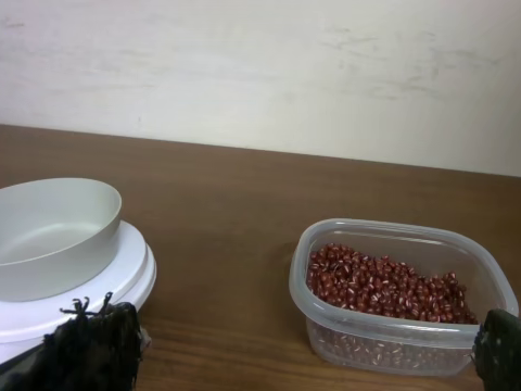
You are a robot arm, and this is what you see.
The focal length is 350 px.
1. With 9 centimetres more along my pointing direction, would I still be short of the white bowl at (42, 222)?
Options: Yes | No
Yes
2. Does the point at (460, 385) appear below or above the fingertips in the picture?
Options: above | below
below
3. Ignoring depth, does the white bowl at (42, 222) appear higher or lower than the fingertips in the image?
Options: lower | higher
higher
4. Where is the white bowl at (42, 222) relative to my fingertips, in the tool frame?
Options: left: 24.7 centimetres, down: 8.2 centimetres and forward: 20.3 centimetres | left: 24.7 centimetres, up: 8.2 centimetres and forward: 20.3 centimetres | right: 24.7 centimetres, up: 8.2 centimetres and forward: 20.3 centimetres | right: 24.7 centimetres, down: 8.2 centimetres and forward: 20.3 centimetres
left: 24.7 centimetres, down: 8.2 centimetres and forward: 20.3 centimetres
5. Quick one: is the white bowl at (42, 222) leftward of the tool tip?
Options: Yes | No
Yes
